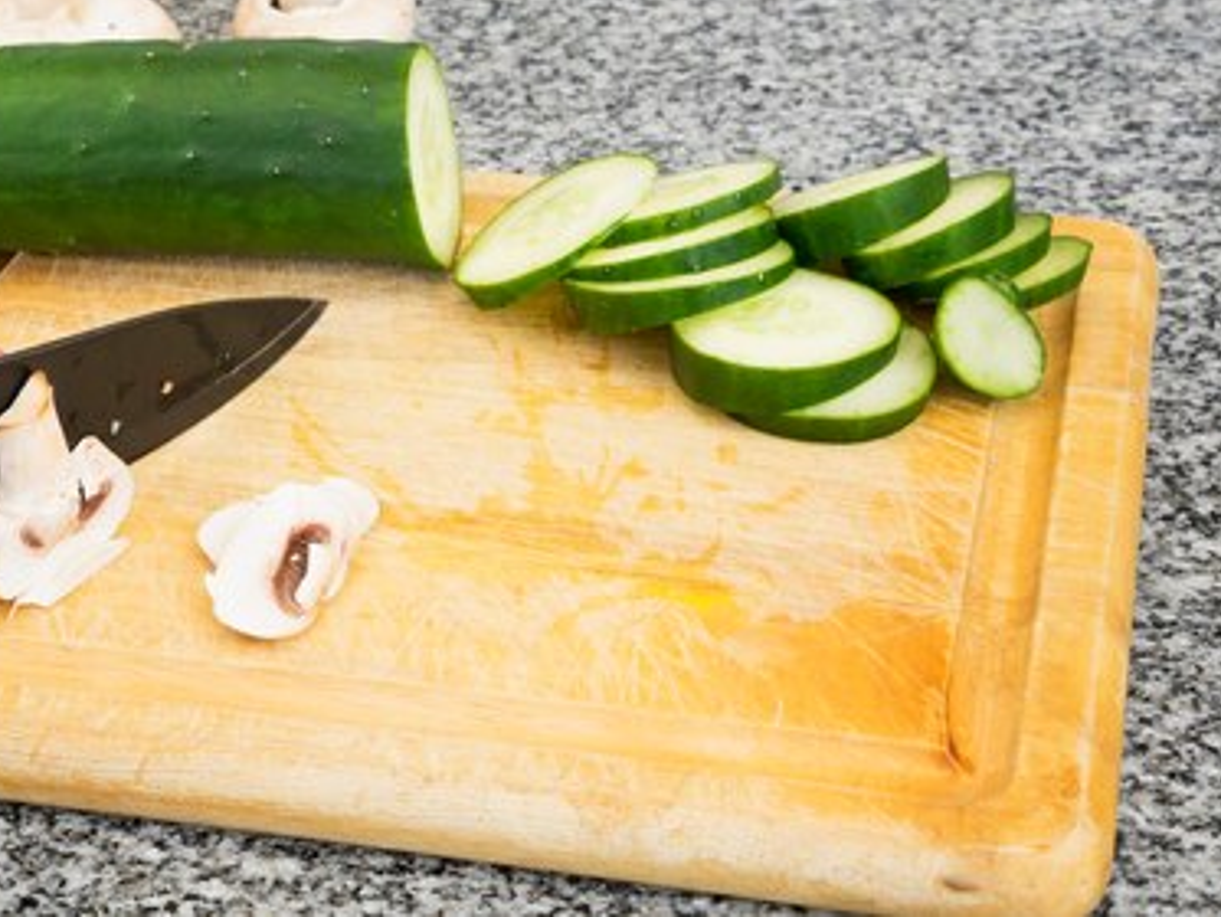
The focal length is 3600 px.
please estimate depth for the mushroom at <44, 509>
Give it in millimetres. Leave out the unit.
849

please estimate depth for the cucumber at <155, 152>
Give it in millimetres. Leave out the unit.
949

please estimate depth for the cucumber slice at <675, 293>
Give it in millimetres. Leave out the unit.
896

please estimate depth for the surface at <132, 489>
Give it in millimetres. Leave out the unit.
877

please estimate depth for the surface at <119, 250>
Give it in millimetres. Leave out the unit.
970

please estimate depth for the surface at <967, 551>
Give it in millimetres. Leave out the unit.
846

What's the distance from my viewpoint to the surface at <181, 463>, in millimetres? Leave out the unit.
893

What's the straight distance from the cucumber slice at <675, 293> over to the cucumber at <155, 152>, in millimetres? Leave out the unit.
145

